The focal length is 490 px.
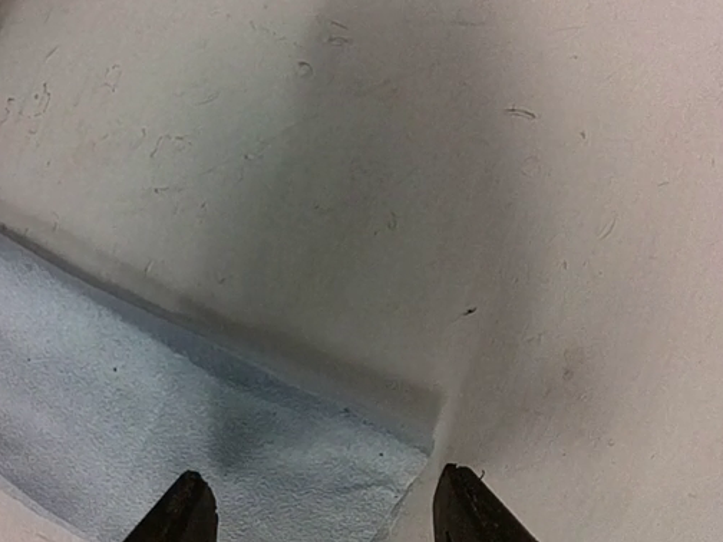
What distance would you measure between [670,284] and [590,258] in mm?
24

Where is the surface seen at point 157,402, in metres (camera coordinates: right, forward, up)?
(-0.045, 0.102, -0.030)

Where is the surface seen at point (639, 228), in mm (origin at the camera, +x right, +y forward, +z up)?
(64, 101, 9)

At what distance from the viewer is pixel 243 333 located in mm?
101

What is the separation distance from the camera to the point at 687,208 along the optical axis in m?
0.101

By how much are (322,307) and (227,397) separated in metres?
0.029

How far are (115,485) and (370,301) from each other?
77 mm

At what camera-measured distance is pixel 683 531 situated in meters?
0.105

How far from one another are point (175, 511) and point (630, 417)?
10.1 centimetres

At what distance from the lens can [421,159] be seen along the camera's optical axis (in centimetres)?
10.0

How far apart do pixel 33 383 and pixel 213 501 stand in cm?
5.3

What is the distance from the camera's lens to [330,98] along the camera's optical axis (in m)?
0.099

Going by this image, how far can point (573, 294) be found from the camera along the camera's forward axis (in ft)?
0.334

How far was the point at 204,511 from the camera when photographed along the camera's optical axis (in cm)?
9.0

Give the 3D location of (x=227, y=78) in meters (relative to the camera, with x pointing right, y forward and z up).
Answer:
(-0.029, 0.099, 0.042)

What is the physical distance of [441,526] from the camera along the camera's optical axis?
98 millimetres

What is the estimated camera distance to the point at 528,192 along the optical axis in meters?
0.101

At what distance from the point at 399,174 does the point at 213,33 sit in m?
0.053
